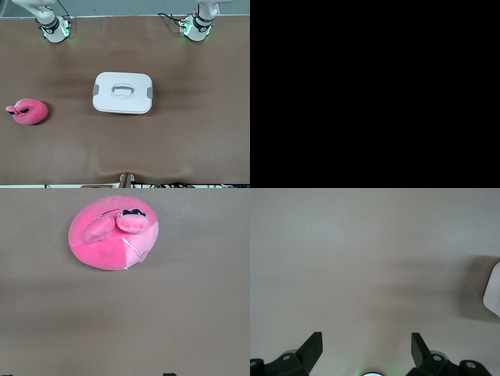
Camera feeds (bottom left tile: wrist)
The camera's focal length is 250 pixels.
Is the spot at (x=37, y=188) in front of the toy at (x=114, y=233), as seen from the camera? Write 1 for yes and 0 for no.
0

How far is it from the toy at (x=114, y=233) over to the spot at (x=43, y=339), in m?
About 0.359 m, straight-line.

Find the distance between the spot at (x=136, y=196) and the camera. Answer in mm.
Looks like 585 mm.

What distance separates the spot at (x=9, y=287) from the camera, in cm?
The camera is 61.1 cm from the spot at (x=9, y=287).

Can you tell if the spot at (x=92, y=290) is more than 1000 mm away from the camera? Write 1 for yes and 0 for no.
0

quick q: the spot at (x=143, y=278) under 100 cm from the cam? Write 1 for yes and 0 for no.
1

